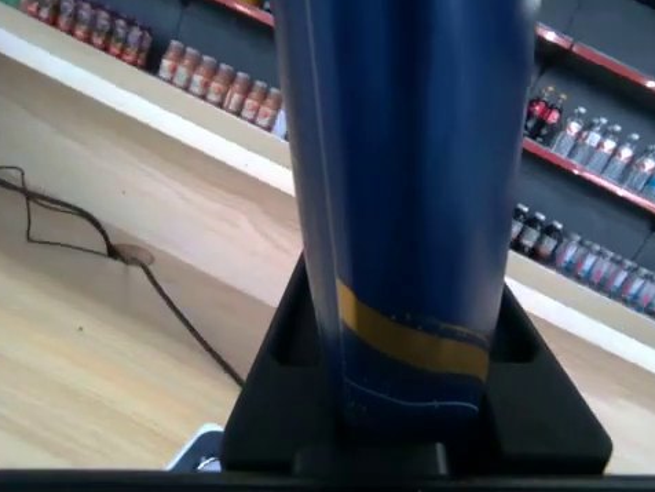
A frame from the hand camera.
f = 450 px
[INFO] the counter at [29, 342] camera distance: 326 mm
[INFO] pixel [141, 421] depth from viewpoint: 300 mm
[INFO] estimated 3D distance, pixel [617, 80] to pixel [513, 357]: 1801 mm
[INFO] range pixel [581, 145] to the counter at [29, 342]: 1659 mm
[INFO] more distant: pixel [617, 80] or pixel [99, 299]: pixel [617, 80]
